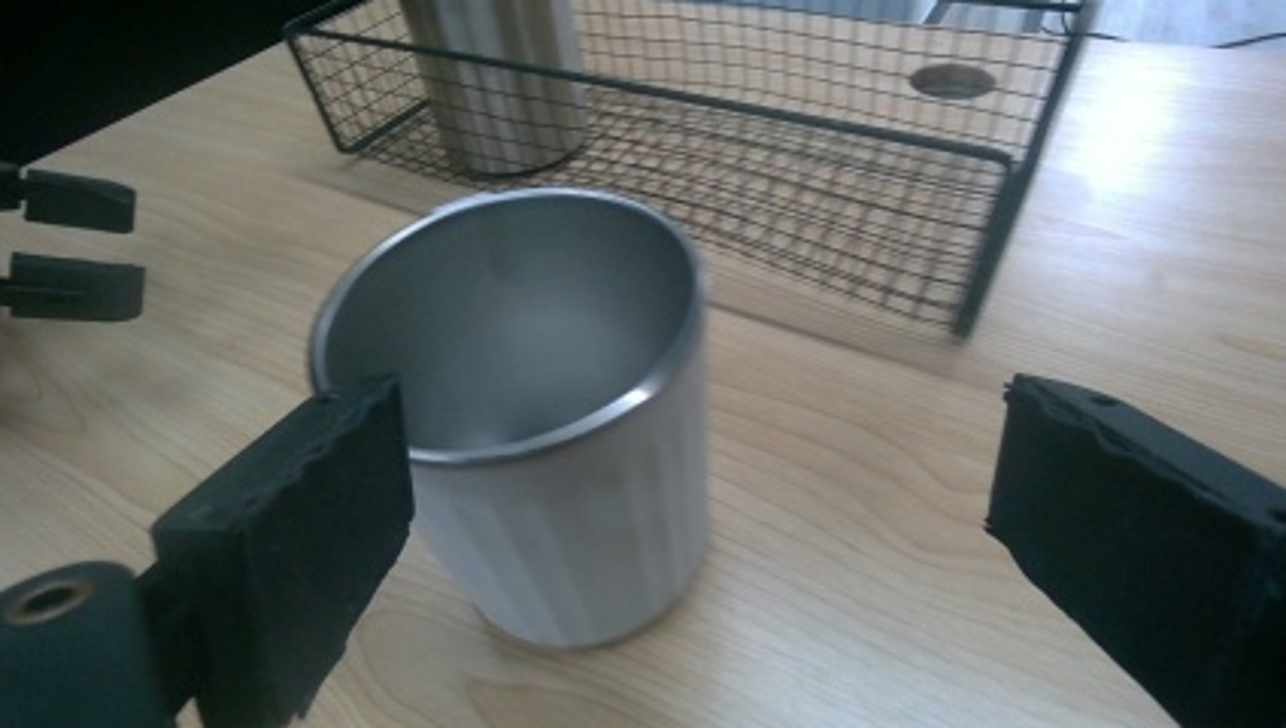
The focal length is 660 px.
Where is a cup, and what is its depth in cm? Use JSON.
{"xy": [532, 411], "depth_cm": 20.3}
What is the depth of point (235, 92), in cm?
51.7
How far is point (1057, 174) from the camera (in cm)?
32.4
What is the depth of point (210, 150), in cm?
44.9
